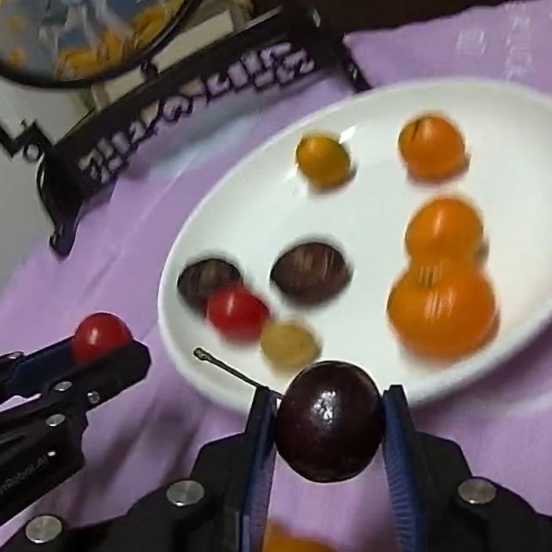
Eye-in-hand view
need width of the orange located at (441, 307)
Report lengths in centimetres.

4.4cm

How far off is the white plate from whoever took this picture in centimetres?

24.8cm

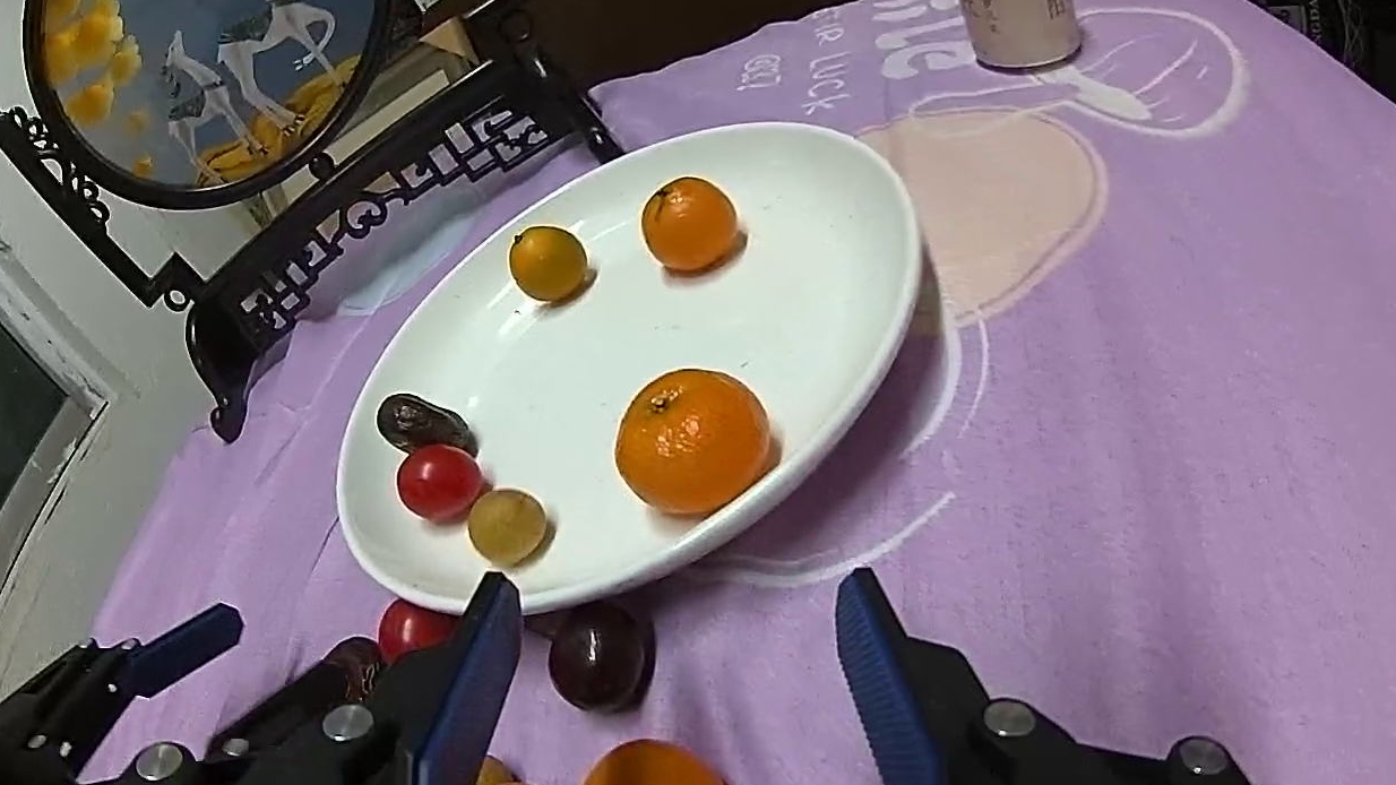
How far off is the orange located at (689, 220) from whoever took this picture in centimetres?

27.9cm

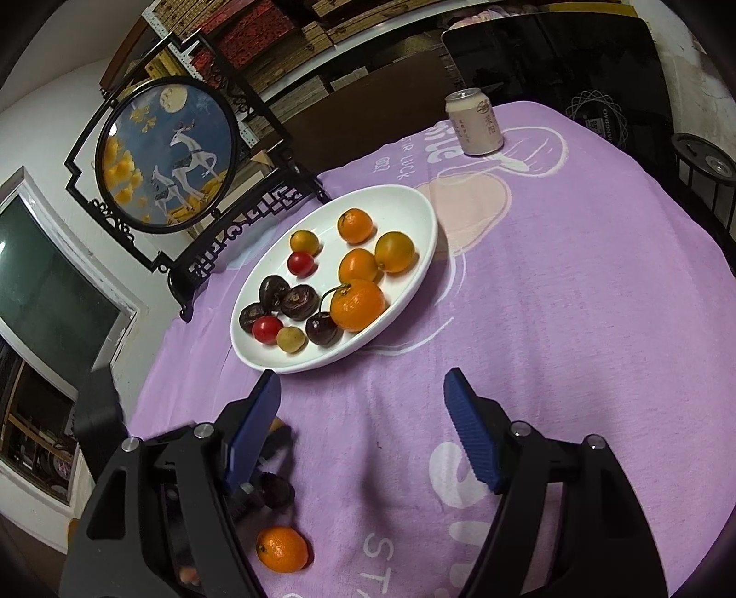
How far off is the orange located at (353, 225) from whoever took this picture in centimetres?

30.3cm

